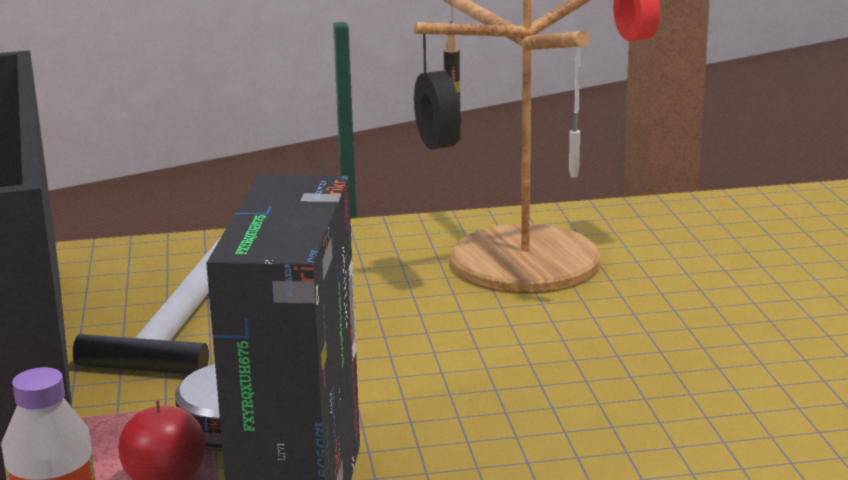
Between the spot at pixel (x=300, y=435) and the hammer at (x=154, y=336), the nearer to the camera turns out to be the spot at pixel (x=300, y=435).
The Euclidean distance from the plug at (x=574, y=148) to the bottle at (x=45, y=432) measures 0.542 metres.
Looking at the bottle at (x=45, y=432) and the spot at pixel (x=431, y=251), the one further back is the spot at pixel (x=431, y=251).
